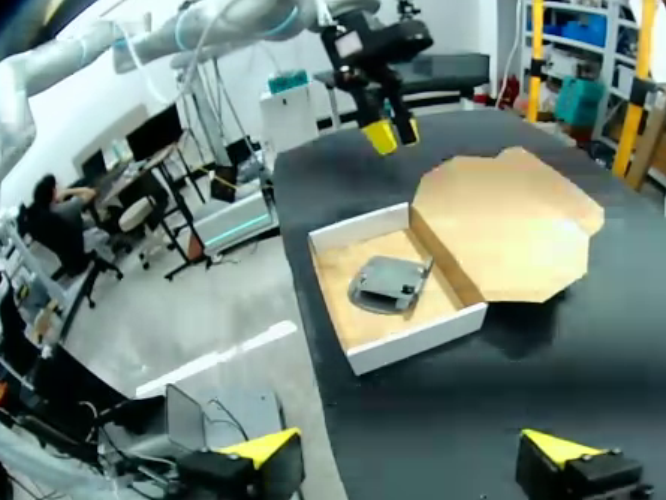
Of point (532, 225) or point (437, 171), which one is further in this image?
point (437, 171)

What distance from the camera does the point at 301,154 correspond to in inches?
30.29

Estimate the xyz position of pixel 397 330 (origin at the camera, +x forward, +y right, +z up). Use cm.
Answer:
(31.7, 6.7, -8.4)

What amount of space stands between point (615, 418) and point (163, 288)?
224.9cm

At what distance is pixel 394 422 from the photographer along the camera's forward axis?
0.247m

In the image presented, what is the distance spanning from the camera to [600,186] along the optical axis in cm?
45.5

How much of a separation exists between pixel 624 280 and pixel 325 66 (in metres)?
3.129

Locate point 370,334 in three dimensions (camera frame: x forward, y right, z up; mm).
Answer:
(323, 39, -90)

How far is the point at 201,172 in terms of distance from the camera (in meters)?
3.234

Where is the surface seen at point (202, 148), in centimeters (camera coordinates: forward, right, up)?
(294.2, -137.3, 107.8)

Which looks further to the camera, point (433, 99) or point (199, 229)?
point (433, 99)

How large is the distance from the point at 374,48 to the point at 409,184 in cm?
28.7

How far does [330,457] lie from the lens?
0.868 m

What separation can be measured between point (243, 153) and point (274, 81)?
978 mm

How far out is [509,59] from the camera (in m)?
2.616

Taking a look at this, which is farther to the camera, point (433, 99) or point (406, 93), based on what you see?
point (433, 99)

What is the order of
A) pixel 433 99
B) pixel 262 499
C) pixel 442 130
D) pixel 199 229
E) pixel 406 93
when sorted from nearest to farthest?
pixel 262 499 → pixel 442 130 → pixel 406 93 → pixel 199 229 → pixel 433 99

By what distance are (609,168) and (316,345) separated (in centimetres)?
269.6

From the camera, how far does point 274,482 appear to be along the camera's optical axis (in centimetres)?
7.7

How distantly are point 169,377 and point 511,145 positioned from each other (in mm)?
1652

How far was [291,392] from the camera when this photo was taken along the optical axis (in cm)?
110.4

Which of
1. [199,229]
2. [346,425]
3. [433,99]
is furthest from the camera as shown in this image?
[433,99]

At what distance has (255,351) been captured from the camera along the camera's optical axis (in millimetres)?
1305
